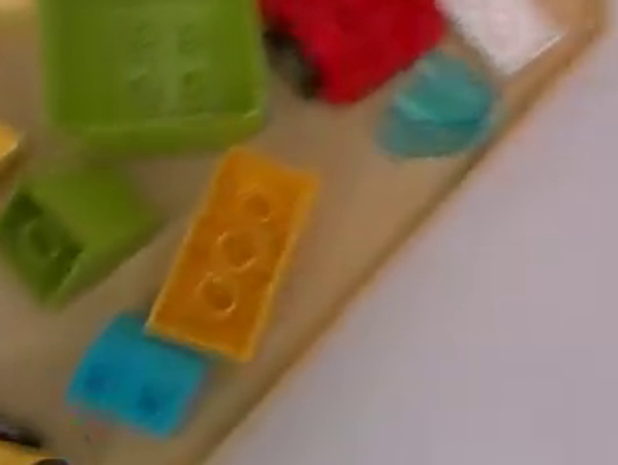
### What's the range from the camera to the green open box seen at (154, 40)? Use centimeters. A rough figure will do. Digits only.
27

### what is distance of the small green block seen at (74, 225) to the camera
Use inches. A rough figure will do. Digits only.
10

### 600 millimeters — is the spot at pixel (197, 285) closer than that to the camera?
yes

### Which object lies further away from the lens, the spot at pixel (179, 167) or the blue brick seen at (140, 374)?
spot at pixel (179, 167)

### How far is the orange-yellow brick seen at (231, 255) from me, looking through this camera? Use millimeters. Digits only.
257

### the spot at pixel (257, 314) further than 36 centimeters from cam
no

